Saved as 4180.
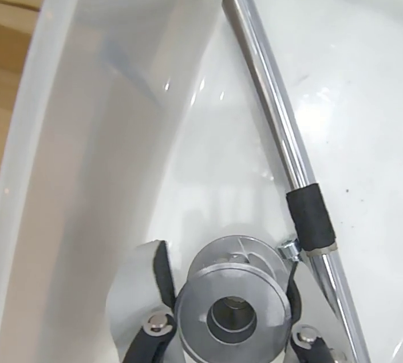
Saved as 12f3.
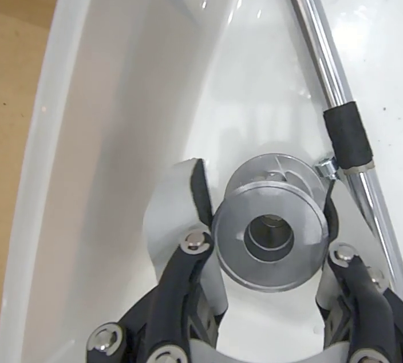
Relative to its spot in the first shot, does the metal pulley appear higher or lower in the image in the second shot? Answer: Higher
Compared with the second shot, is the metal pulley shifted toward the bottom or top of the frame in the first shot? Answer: Bottom
